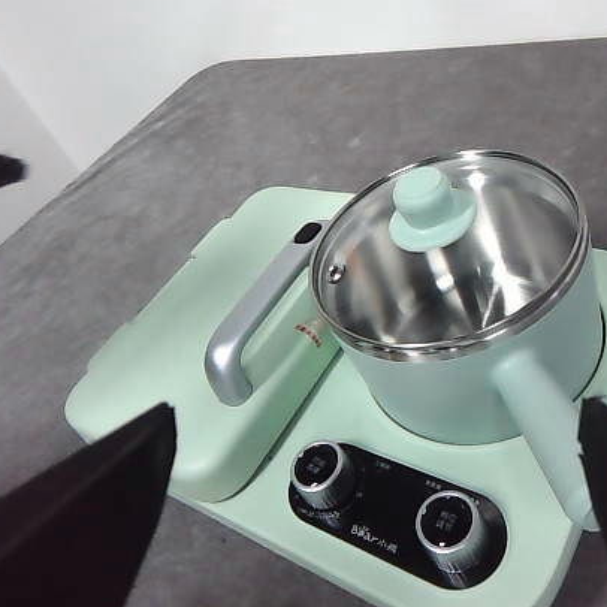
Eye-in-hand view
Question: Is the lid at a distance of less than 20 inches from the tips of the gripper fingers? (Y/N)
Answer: Y

